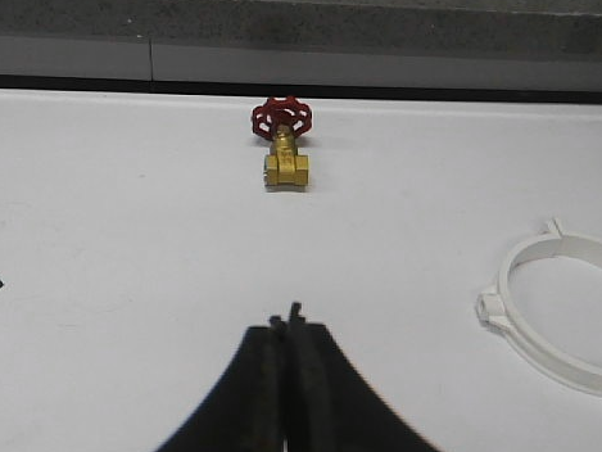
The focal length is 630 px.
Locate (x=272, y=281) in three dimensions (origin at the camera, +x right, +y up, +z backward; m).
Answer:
(-0.020, -0.039, -0.437)

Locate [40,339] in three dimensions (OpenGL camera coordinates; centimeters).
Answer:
(-16.1, -7.0, -38.6)

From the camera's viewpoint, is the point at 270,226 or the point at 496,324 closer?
the point at 496,324

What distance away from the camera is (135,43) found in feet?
1.808

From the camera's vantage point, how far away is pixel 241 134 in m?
0.555

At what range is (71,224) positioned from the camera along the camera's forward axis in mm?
458

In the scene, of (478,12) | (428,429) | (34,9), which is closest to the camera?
(428,429)

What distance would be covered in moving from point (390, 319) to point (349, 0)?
282 millimetres

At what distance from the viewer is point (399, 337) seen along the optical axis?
1.359ft

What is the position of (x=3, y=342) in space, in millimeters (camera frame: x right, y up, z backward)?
(-182, -71, -382)

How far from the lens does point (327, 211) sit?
0.495 m

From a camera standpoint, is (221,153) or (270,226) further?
(221,153)

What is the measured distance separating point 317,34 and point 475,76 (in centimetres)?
16.2

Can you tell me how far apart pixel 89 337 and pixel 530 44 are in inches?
17.88

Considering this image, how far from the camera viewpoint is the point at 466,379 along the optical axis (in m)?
0.397

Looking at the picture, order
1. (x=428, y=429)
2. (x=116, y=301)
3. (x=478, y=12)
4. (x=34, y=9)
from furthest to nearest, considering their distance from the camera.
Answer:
1. (x=478, y=12)
2. (x=34, y=9)
3. (x=116, y=301)
4. (x=428, y=429)

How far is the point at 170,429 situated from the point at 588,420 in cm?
24.6

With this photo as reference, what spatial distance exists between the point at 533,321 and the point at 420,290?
0.253 feet

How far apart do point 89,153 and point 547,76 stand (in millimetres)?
431

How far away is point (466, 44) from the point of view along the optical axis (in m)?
0.576

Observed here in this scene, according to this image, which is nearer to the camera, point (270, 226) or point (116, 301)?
point (116, 301)

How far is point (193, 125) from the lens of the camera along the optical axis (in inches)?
21.95

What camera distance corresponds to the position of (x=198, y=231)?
0.466 metres
